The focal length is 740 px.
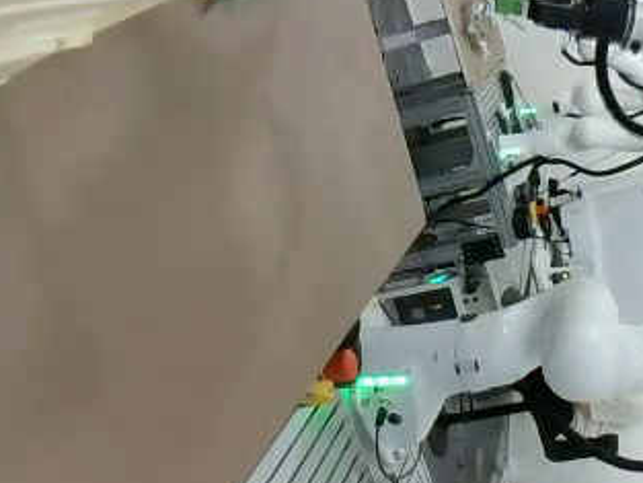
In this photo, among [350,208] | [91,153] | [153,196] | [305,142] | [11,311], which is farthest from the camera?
[350,208]

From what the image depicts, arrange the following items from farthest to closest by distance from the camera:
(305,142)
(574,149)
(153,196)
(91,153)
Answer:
1. (574,149)
2. (305,142)
3. (153,196)
4. (91,153)

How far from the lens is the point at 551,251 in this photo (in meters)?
2.737

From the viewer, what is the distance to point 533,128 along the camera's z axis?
2.858 metres

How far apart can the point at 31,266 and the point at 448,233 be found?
8.502 feet

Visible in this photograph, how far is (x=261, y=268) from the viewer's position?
2.448 ft

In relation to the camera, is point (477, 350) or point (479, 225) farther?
point (479, 225)

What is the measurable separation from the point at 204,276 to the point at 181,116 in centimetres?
14.1

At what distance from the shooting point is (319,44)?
3.352 ft

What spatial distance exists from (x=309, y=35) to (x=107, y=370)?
2.086 ft

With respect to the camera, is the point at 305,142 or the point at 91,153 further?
the point at 305,142

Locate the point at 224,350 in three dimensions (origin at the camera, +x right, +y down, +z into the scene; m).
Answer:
(-0.085, 0.094, 0.643)

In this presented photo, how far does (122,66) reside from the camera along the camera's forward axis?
1.854 feet

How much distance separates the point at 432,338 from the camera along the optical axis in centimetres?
111.7

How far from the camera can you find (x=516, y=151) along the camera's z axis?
2.791m

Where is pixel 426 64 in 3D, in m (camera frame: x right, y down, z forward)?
(0.558, -0.974, 3.983)

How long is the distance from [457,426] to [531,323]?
2.437 metres

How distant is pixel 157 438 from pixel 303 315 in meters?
0.314

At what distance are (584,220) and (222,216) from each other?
6.982 feet

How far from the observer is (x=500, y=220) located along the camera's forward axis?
2.610 meters

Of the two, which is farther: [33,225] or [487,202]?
[487,202]

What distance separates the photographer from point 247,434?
2.118 feet

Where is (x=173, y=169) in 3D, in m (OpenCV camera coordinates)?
(-0.125, -0.061, 0.618)
